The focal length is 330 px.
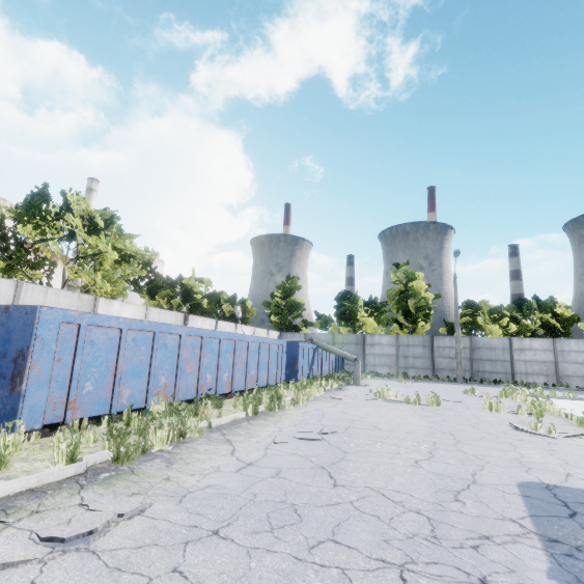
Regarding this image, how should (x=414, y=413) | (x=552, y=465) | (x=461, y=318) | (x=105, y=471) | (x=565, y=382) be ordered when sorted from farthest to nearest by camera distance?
(x=461, y=318)
(x=565, y=382)
(x=414, y=413)
(x=552, y=465)
(x=105, y=471)

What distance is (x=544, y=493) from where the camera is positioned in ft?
14.7

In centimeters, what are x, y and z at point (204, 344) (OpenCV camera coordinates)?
(-267, 164, 1017)

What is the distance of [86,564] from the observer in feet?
8.51

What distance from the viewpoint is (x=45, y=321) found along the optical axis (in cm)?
583

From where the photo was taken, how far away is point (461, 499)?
13.6ft

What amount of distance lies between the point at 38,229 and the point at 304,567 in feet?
64.9

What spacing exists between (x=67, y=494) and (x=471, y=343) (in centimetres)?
2948

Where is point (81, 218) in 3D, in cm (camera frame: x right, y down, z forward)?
(-1121, -389, 1766)

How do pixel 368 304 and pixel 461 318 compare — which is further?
pixel 368 304

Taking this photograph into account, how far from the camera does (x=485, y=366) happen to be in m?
27.0

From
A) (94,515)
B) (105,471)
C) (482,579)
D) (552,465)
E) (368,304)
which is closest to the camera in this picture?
(482,579)

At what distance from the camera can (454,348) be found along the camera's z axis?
27.9m

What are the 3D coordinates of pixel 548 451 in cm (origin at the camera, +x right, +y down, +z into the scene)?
(511, 320, 663)

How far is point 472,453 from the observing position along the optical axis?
623cm

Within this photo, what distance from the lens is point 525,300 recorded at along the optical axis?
31.1m

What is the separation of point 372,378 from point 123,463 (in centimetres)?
2450

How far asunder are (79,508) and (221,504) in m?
1.46

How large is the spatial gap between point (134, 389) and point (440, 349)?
26.4 metres

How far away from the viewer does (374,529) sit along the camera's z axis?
333cm

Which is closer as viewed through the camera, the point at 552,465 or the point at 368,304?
the point at 552,465

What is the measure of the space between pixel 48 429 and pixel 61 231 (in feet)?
50.7

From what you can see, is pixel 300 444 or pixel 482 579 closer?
pixel 482 579
